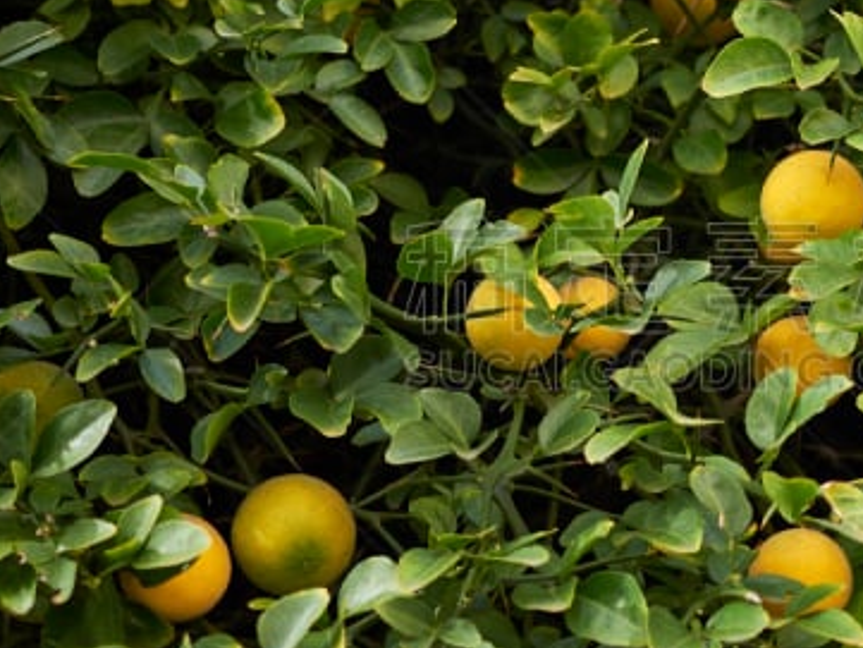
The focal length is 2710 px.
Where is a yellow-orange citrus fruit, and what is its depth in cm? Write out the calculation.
Pixel: (292, 534)
Endpoints: (230, 543), (352, 522)
Span in the image = √((352 - 230)² + (543 - 522)²) = 124 px
Actual span ≈ 4.4 cm
Distance from the camera = focal length × actual span / span in the image = 2710 × 4.4 / 124 = 96.2 cm
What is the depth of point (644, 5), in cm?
109.3
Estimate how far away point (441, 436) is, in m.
0.929
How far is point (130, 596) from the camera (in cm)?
93.6
